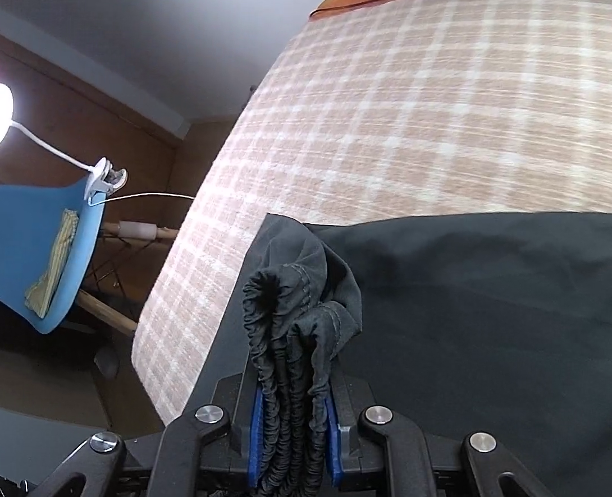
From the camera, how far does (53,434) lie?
86.4 centimetres

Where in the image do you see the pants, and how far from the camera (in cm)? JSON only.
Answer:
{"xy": [537, 345], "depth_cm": 13.9}

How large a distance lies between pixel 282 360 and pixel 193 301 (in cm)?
28.9

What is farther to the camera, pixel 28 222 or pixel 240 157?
pixel 28 222

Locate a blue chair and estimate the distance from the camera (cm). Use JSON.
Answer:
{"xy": [26, 250], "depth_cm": 77.3}

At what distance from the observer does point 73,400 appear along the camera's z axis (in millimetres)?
1107

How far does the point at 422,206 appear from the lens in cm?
22.3

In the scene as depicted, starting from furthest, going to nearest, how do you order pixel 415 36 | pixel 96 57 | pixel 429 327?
pixel 96 57, pixel 415 36, pixel 429 327

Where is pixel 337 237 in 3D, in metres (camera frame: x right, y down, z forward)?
(0.022, -0.008, 0.246)

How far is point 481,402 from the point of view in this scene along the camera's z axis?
0.15m

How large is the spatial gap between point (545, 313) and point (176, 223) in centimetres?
130.7

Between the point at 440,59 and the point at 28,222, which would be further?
the point at 28,222

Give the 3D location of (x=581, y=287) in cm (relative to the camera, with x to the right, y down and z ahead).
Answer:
(13.6, 1.8, 13.0)

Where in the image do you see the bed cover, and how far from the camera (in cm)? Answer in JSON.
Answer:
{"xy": [424, 121], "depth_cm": 24.7}

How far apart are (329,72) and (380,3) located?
5.23 inches

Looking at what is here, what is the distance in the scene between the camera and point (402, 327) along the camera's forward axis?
7.66 inches

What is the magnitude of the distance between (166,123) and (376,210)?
5.018 feet

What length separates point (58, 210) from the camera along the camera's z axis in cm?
83.3

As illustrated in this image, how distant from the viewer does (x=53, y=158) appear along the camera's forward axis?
108.4cm

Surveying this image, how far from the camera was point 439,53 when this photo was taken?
26.0 cm
